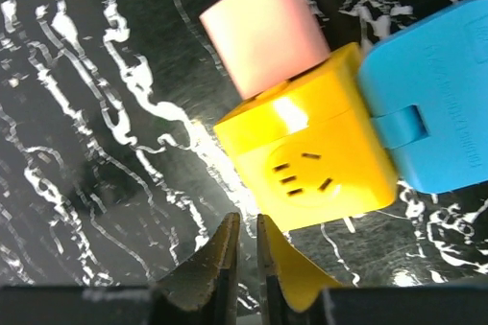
Suppose the picture is spun 180°: on which side of the blue plug @ [459, 96] does the pink plug @ [262, 29] land, left or right? right
After releasing the blue plug @ [459, 96], which way in the camera image should the wrist move to get to the pink plug @ [262, 29], right or left? left
Suppose you tipped the photo onto its side so its top edge faced right. Which of the yellow socket or the pink plug @ [262, 29] would sit nearer the right edge? the pink plug
Cropping away the upper part of the picture bit by bit, which of the yellow socket or the blue plug @ [459, 96] is the last to remain? the yellow socket
